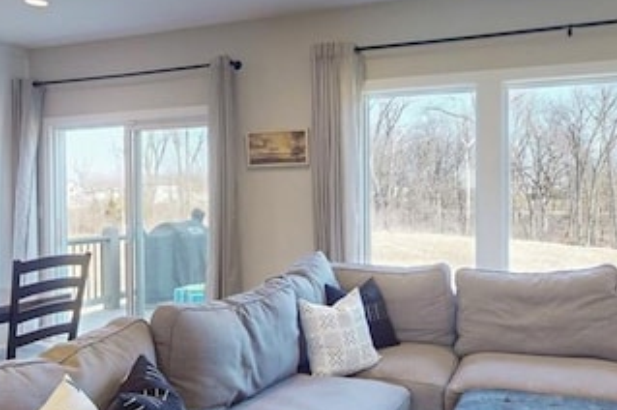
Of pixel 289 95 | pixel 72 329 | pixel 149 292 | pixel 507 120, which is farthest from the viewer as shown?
pixel 149 292

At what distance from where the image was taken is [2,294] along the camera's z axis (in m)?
3.27

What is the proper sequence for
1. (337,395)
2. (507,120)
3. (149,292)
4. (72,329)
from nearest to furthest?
(337,395), (72,329), (507,120), (149,292)

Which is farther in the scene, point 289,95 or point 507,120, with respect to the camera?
point 289,95

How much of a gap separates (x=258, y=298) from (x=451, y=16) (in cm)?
232

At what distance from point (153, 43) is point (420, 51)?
2255 millimetres

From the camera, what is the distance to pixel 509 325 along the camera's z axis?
275 cm

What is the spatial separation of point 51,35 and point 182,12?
1.37 m

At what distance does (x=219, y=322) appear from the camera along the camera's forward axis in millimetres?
2095

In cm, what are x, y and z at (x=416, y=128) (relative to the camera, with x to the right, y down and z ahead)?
(78, -54, 370)

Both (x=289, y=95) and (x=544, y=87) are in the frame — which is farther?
(x=289, y=95)

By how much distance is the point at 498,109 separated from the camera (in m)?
3.39

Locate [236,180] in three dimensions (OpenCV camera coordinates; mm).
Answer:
(-511, -186, 4166)

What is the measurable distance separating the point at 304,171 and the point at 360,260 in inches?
30.9

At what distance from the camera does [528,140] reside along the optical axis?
11.0 ft

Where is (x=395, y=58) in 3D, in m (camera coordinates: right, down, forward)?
(0.62, -1.01, 3.67)

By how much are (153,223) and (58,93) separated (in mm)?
1436

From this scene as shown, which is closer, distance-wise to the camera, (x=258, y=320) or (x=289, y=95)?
(x=258, y=320)

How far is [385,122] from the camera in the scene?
379 cm

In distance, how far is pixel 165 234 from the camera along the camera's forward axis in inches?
184

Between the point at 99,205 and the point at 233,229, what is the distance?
149 cm

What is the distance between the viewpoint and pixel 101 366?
1712mm

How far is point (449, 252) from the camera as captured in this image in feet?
11.8
